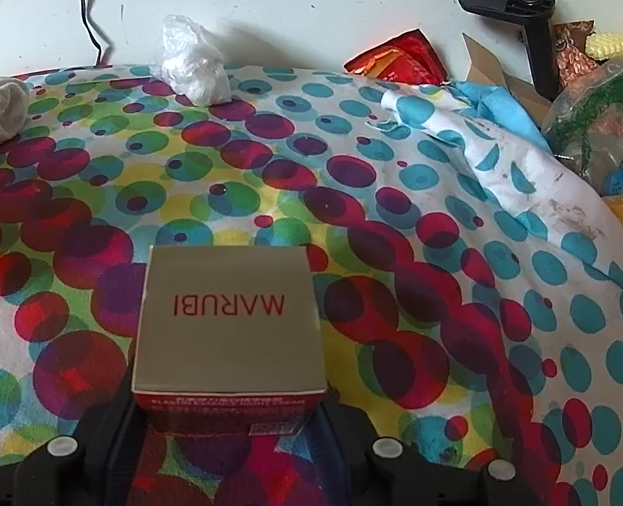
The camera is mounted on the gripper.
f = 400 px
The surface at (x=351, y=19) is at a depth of 0.287 m.
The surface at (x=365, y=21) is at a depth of 0.290 m.
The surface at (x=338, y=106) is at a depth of 0.270 m.
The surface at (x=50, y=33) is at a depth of 0.232 m.
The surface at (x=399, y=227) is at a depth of 0.194 m.
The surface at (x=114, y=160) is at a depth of 0.190 m.
